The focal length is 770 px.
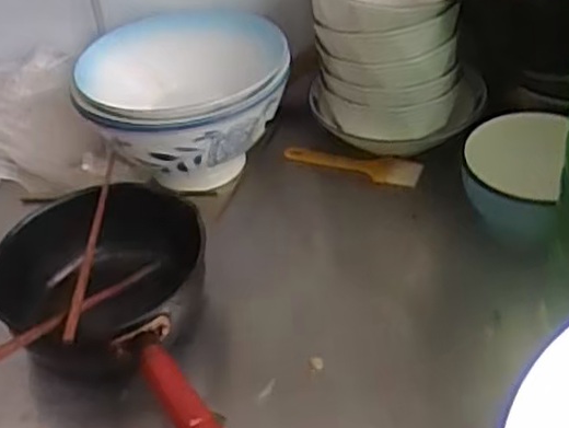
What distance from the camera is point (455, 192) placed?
780mm

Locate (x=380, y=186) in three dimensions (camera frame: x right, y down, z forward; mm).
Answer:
(104, -30, 835)

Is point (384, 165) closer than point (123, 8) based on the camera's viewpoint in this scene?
Yes

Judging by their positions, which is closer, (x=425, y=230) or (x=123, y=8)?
(x=425, y=230)

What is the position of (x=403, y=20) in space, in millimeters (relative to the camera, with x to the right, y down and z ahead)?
(115, -187, 734)

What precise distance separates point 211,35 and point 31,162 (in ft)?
0.80

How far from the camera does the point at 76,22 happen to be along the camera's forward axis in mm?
923

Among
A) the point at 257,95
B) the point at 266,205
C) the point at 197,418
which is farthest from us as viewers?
the point at 266,205

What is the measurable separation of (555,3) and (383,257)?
29.3cm

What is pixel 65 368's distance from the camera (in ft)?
2.23

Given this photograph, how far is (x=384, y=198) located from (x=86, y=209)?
0.31m

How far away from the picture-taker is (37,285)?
29.13 inches

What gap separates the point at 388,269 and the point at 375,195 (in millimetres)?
99

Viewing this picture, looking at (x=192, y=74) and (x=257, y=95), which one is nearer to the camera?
(x=257, y=95)

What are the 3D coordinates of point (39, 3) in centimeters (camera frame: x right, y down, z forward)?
(-29.1, -25.0, 89.9)

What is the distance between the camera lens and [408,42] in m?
0.75

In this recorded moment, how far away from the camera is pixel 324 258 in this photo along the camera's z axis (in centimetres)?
77.1

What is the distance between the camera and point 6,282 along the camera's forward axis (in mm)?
735

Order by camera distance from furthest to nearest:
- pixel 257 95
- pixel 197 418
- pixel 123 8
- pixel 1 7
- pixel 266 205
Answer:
pixel 123 8 > pixel 1 7 > pixel 266 205 > pixel 257 95 > pixel 197 418

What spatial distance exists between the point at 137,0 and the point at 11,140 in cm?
39.2

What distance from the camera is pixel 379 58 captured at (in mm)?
759

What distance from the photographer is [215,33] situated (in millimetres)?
853

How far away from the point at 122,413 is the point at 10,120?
40.8cm
